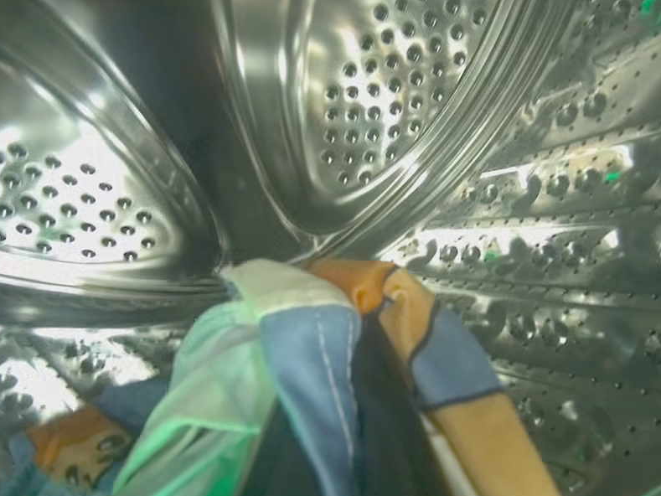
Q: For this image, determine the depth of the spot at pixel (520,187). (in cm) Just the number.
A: 25.5
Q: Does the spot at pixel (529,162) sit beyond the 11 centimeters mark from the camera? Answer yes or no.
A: yes
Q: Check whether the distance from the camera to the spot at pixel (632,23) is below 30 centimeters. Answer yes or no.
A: yes
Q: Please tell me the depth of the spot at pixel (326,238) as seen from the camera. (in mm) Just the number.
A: 324
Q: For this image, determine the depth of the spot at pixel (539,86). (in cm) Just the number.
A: 25.0
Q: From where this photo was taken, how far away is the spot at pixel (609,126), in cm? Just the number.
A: 21.3
